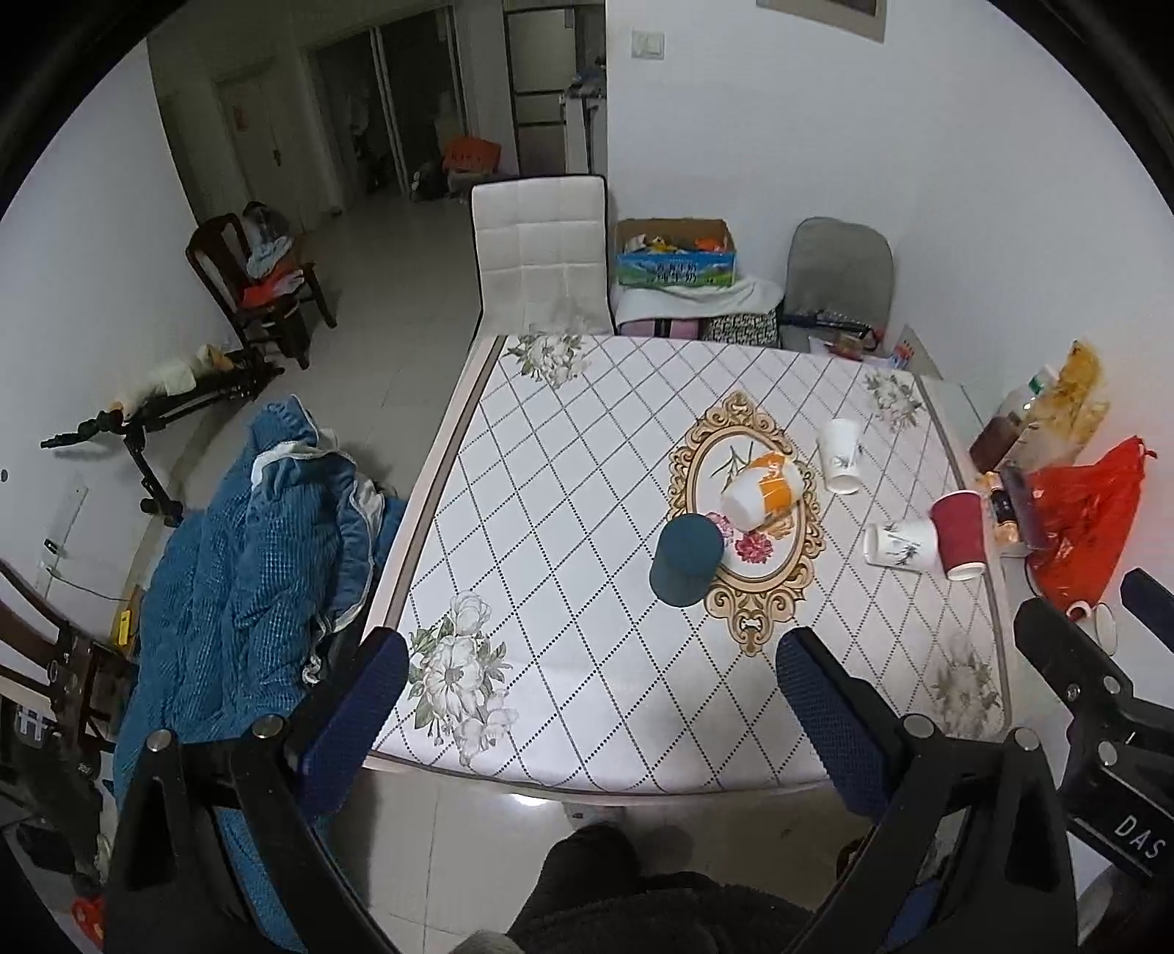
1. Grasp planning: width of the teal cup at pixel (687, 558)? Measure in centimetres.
About 6.3 centimetres, judging by the image.
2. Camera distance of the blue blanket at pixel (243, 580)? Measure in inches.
Looks like 29.4 inches.
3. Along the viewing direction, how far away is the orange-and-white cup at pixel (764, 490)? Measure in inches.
Estimated at 19.4 inches.
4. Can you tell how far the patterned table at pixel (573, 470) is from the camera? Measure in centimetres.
It's about 59.7 centimetres away.
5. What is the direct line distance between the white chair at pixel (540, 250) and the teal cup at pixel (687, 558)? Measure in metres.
1.134 metres
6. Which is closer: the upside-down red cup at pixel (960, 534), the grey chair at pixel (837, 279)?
That would be the upside-down red cup.
